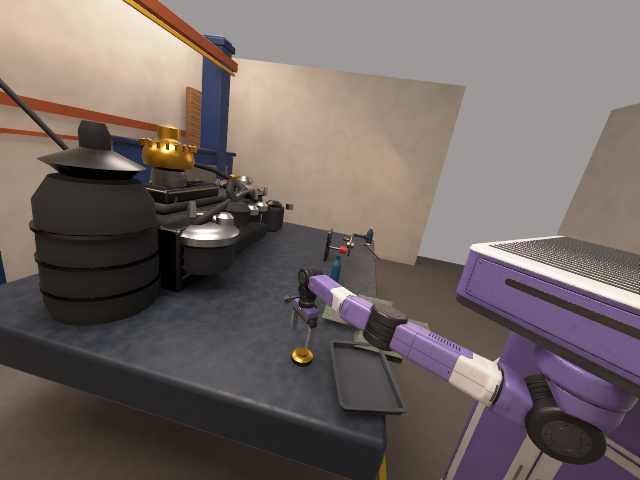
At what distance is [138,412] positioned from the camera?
1615mm

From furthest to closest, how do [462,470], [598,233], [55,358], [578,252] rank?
[598,233] > [462,470] > [55,358] > [578,252]

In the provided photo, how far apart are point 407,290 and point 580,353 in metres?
3.680

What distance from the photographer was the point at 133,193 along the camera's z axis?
1074 mm

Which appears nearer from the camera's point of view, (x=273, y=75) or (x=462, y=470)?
(x=462, y=470)

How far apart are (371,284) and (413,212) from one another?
3395 mm

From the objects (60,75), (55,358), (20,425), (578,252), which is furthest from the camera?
(60,75)

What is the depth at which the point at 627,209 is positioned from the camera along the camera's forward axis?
3.621 m

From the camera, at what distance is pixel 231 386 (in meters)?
0.911

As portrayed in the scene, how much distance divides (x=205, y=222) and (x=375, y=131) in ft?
13.258

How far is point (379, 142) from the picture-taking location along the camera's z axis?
4692mm

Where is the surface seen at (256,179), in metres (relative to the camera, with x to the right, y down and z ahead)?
(-1.293, -1.232, 5.286)

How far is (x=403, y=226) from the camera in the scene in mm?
4996

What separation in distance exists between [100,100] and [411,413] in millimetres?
4478

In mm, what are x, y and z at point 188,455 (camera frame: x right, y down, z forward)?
(-729, 1194, 1439)

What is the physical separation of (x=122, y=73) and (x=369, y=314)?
4.227m

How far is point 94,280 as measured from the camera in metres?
1.023

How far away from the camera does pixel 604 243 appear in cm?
385.0

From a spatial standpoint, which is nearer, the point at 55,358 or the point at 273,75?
the point at 55,358

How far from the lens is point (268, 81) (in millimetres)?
4766

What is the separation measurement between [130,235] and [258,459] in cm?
139.8

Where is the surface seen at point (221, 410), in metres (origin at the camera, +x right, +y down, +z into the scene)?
(-0.336, 0.582, 0.886)

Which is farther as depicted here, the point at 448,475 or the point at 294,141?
the point at 294,141
